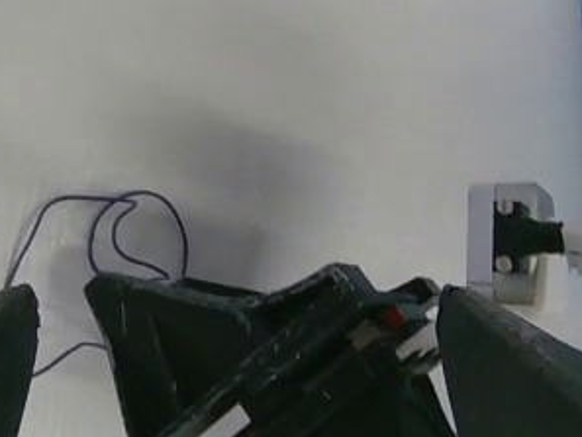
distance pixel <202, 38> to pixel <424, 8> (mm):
136
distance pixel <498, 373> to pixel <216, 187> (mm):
271
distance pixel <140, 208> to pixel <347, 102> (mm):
127
